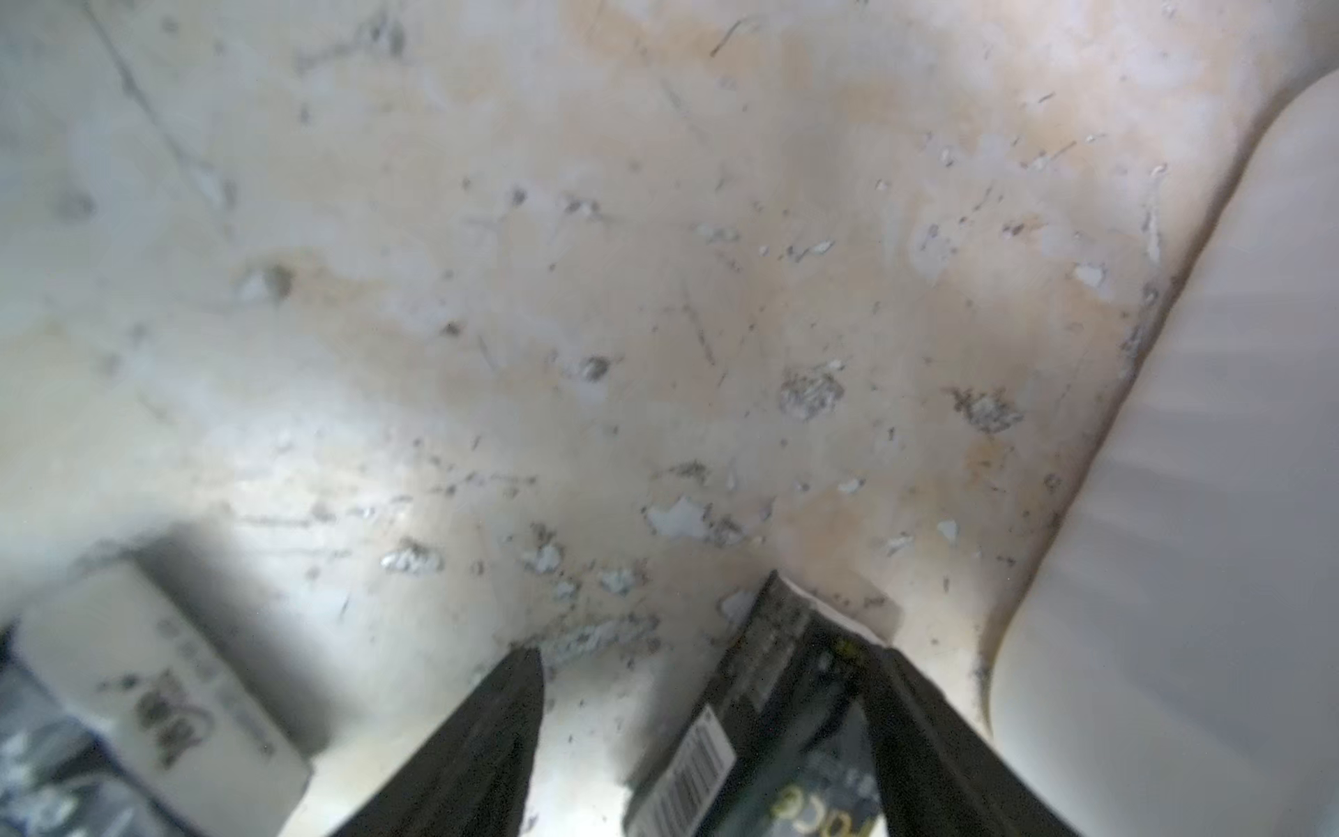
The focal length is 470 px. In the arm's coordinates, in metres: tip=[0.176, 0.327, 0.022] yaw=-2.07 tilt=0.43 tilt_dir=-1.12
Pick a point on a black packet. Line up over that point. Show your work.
Black packet: at (782, 725)
Where the gripper would land: (672, 637)
Offset right in the picture ≈ 0.016 m
Offset up in the picture ≈ -0.005 m
Picture right, in the arm's axes = (cos(yaw), sin(yaw)) = (cos(-2.07), sin(-2.07)) = (-0.479, -0.878)
Picture up, in the arm's axes = (-sin(yaw), cos(yaw)) = (0.878, -0.479)
Move = offset right * picture right + offset up * picture up = 0.016 * (-0.479, -0.878) + (-0.005) * (0.878, -0.479) = (-0.012, -0.012) m
Target = tip + move = (0.176, 0.327) + (-0.012, -0.012) = (0.164, 0.315) m
Length of the move = sqrt((-0.012)^2 + (-0.012)^2) = 0.017 m
Lined up already (within 0.02 m)? 0.017 < 0.02, so yes
